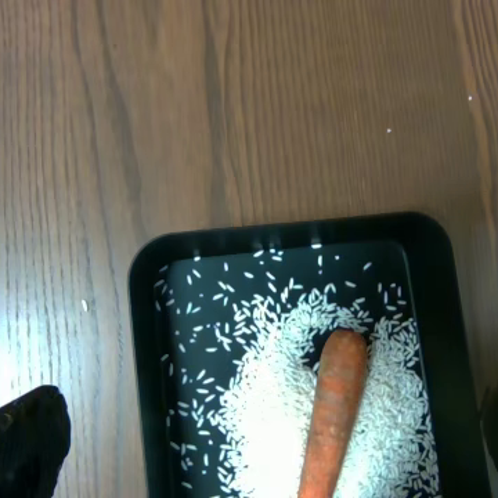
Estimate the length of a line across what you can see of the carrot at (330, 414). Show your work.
Physical size ≈ 2.6 cm
Edge pixels: (312, 412), (355, 418)
Size in the image = √((355 − 312)² + (418 − 412)²) = 43 px
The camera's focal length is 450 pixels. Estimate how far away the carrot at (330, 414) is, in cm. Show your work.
Distance = focal length × physical size ÷ size in the image = 450 × 2.6 ÷ 43 = 27.2 cm
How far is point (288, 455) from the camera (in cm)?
27.3
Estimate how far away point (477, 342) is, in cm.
30.8
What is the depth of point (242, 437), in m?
0.270
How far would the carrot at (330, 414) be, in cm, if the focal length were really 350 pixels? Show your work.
Distance = focal length × physical size ÷ size in the image = 350 × 2.6 ÷ 43 = 21.2 cm
